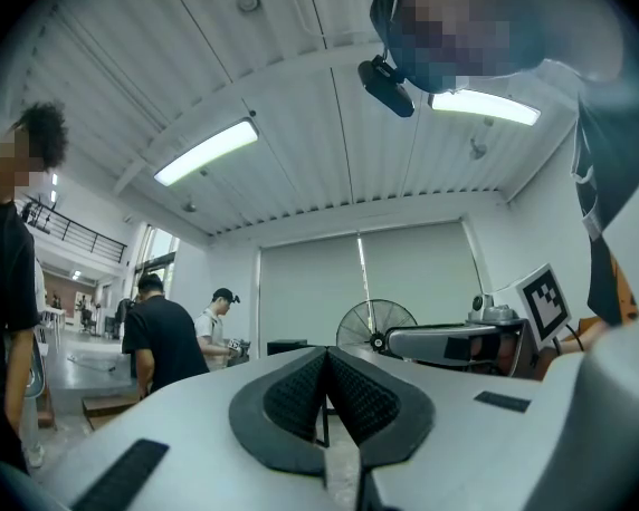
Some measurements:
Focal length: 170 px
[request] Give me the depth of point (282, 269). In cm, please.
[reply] 288
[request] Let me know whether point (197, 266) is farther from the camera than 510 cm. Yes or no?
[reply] No.
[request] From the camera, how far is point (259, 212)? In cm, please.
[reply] 271
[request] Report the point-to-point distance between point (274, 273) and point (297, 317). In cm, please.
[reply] 88
